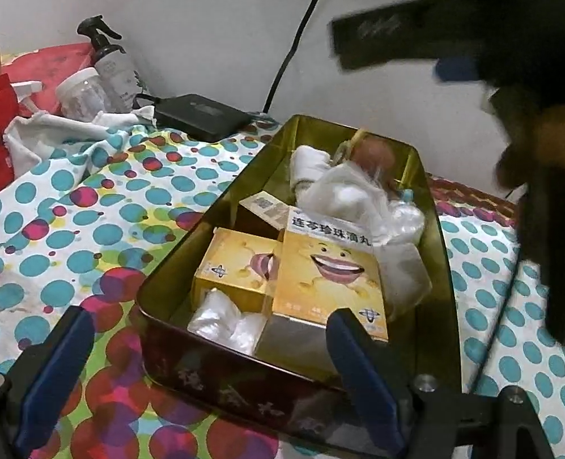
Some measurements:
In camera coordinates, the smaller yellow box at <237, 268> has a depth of 19.2 cm.
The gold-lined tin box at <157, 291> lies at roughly 16.1 cm from the camera.
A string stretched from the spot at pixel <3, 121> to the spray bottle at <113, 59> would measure 20.5 cm.
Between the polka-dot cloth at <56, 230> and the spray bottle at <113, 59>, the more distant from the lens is the spray bottle.
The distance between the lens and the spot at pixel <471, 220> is 38.5 cm.
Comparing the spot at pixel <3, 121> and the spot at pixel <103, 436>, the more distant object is the spot at pixel <3, 121>.
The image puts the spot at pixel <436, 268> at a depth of 22.0 cm.
